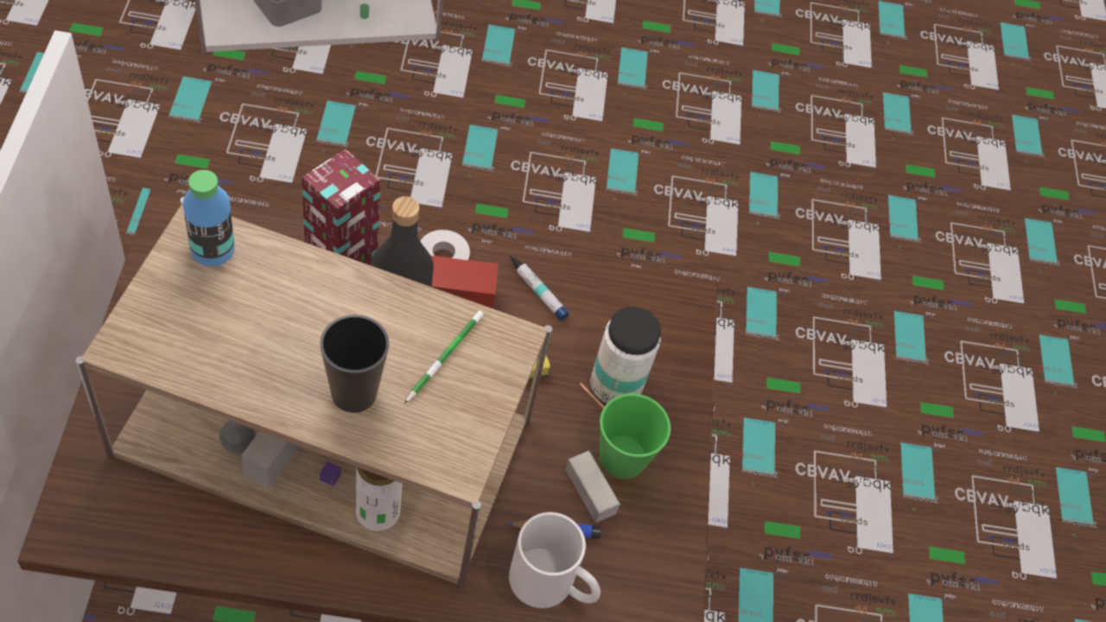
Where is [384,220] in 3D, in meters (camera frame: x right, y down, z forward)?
(-0.335, -0.179, 2.601)

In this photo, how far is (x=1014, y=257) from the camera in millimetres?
2763

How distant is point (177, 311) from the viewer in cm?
146.6

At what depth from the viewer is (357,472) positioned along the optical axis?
148.5cm

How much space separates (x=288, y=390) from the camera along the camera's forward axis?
1429 millimetres

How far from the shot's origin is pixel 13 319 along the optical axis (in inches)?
61.80

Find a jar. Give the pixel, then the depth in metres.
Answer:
(626, 353), 1.631 metres

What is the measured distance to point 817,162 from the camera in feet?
9.310

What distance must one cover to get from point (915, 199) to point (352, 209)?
5.165ft

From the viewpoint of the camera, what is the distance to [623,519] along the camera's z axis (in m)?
1.647

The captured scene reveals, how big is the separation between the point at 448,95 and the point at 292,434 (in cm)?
152.5

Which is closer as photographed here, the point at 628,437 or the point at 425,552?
the point at 425,552

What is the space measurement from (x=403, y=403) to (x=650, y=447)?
0.383 metres

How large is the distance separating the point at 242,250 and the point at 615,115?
57.05 inches

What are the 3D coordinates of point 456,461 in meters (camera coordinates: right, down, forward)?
(-0.103, 0.162, 1.409)

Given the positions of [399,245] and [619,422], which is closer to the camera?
[399,245]

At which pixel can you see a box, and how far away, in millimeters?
(342,207), 1606 millimeters

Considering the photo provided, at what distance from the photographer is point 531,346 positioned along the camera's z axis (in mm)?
1501

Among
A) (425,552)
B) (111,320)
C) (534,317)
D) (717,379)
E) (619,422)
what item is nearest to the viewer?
(111,320)
